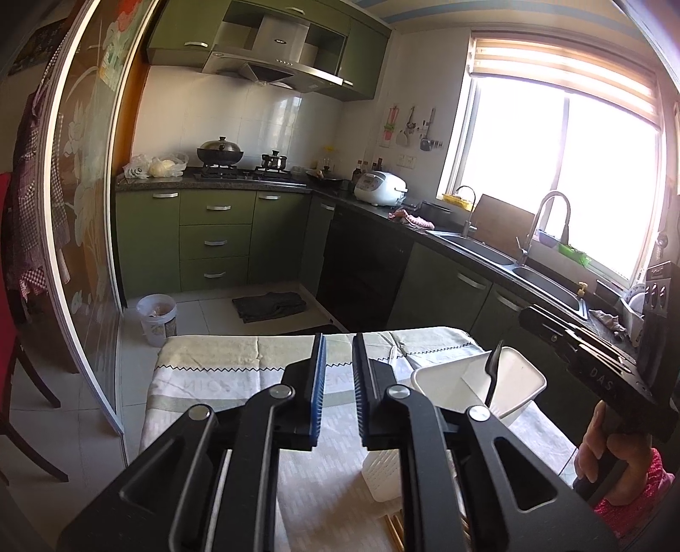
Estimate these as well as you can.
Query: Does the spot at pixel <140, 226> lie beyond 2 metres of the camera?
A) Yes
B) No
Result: B
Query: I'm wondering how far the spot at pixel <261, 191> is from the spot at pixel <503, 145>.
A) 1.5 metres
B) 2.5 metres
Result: A
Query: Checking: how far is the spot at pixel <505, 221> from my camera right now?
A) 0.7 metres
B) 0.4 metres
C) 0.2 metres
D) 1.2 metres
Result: D
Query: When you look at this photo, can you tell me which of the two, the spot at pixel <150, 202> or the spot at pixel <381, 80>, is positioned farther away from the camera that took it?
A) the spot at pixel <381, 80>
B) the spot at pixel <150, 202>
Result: A
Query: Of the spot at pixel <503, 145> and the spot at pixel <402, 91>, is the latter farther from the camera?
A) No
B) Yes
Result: B
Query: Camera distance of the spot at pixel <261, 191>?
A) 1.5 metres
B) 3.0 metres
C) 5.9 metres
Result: A
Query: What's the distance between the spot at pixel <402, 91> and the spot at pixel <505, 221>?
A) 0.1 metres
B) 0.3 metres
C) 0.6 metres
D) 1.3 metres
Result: D
